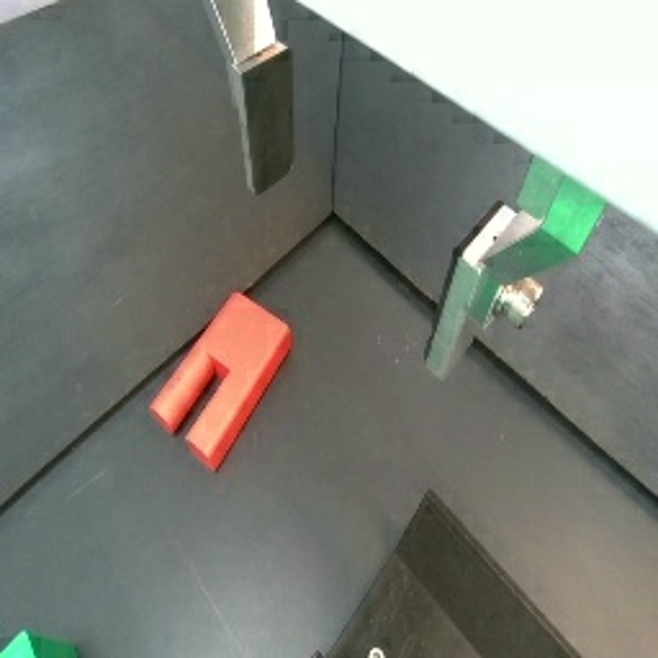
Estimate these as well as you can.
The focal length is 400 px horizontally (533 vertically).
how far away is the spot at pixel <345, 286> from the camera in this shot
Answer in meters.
0.379 m
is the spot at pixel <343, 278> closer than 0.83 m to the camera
Yes
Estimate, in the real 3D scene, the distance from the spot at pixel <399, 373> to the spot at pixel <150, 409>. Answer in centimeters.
19.6 cm
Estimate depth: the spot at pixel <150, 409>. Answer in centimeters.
29.8 cm
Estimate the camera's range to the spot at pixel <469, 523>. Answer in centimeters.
28.0 cm
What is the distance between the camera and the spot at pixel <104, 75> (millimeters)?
301 mm
